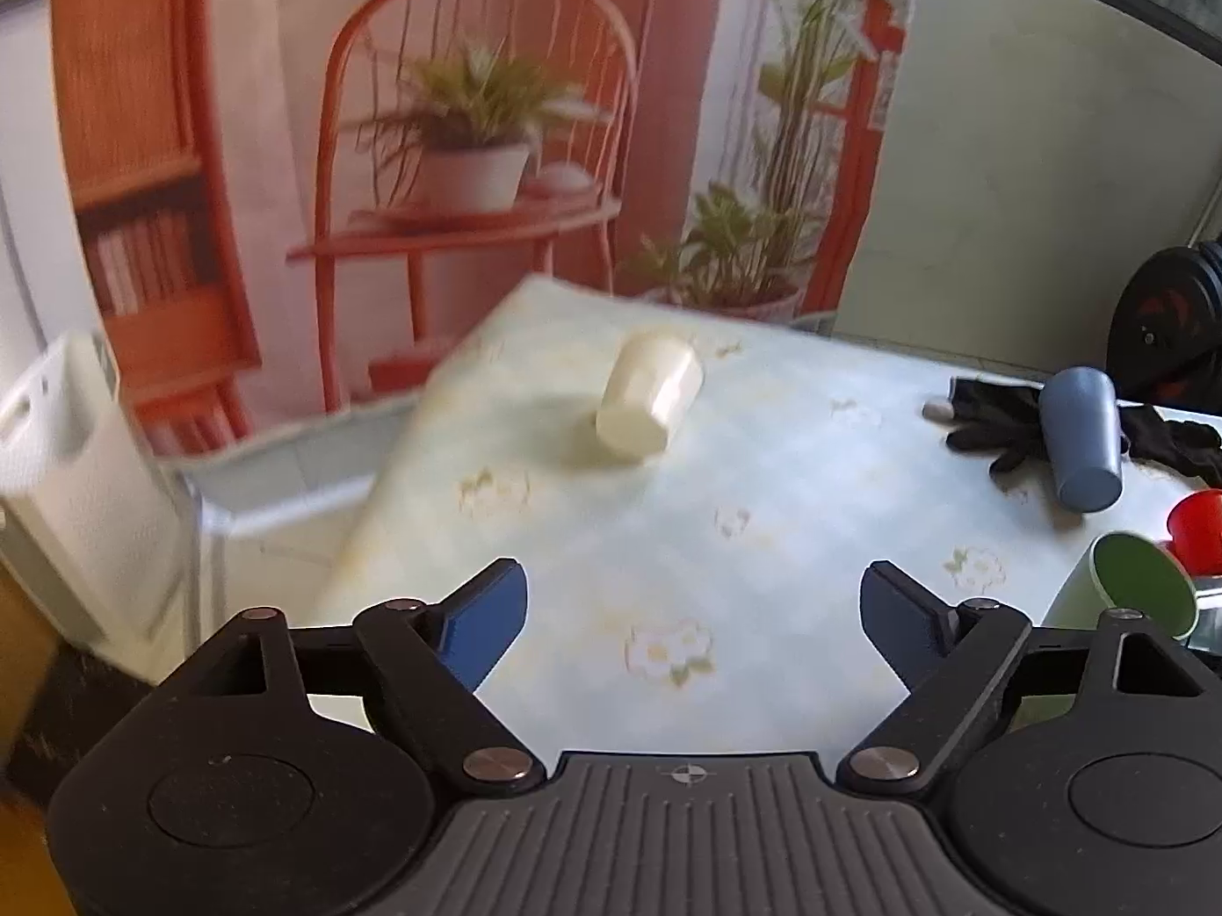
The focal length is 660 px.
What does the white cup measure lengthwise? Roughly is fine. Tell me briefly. Looks like 9 cm.
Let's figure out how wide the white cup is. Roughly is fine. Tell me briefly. About 5 cm, judging by the image.
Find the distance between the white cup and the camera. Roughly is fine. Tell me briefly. Close to 39 cm.
